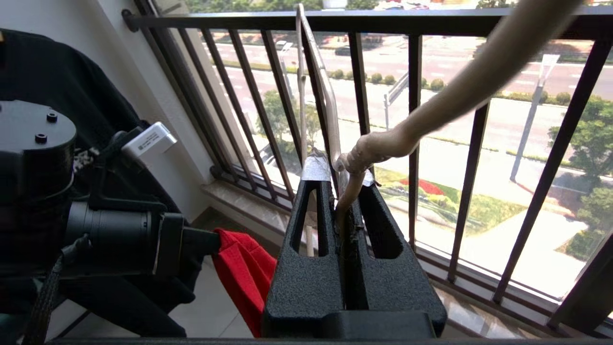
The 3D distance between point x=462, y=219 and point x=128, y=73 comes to 47 in.
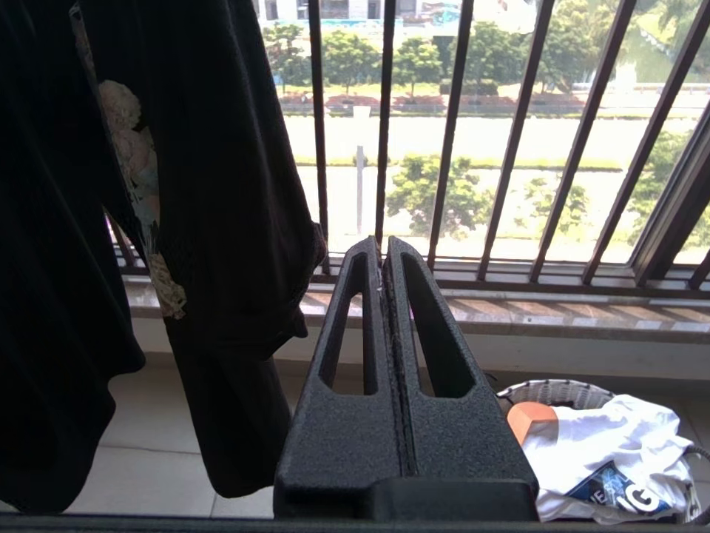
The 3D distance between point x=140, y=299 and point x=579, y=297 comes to 44 in.
